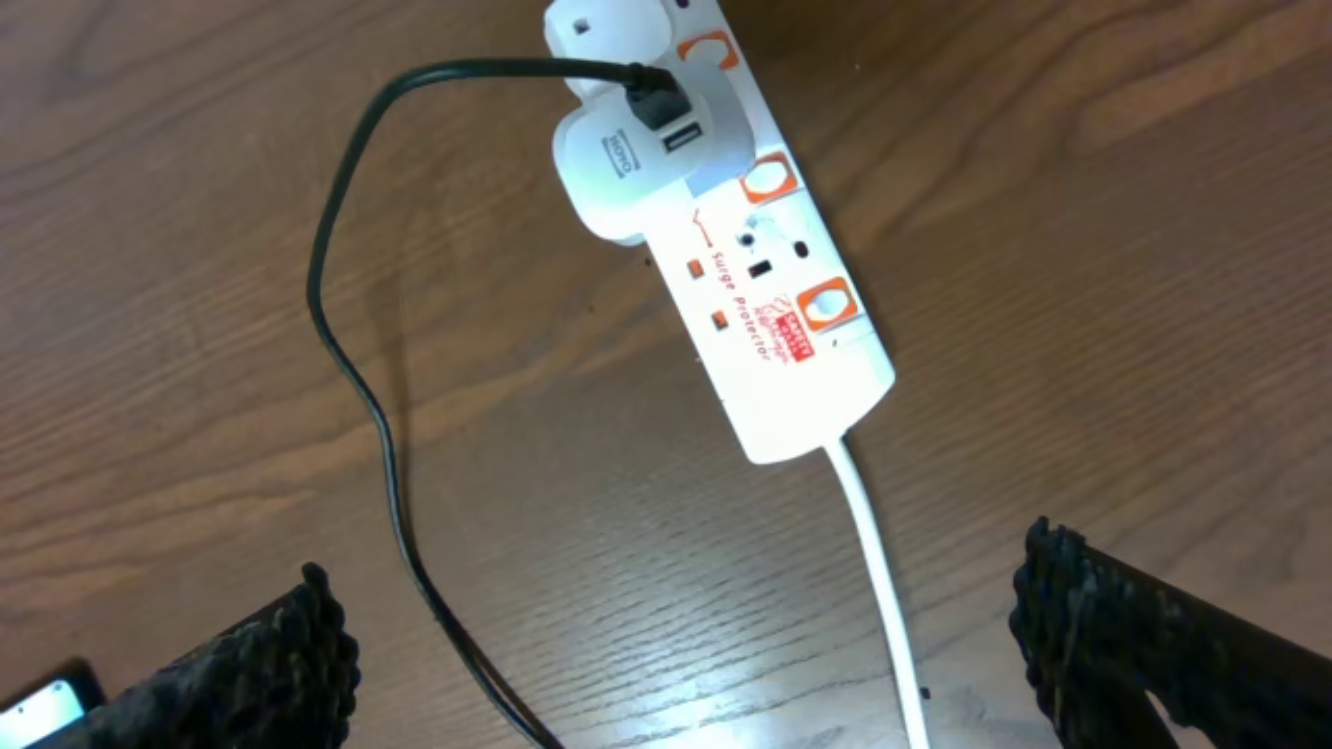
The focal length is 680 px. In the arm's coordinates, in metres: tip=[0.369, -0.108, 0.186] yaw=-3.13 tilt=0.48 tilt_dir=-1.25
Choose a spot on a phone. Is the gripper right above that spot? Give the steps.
Phone: pixel (57, 700)
Spot straight below the gripper: (734, 465)
Offset right in the image: about -0.341 m
Offset up in the image: about -0.126 m
Image right, in the arm's axes = (cos(yaw), sin(yaw)) = (cos(-3.13), sin(-3.13)) = (-1.000, -0.012)
Image up, in the arm's axes = (-sin(yaw), cos(yaw)) = (0.012, -1.000)
Move = offset right * image right + offset up * image up = -0.341 * (-1.000, -0.012) + (-0.126) * (0.012, -1.000) = (0.339, 0.130) m
New position = tip + move = (0.369, -0.108) + (0.339, 0.130) = (0.708, 0.022) m
Length of the move = sqrt(0.339^2 + 0.130^2) = 0.363 m
Lined up (within 0.02 m)? 0.363 >= 0.02, so no
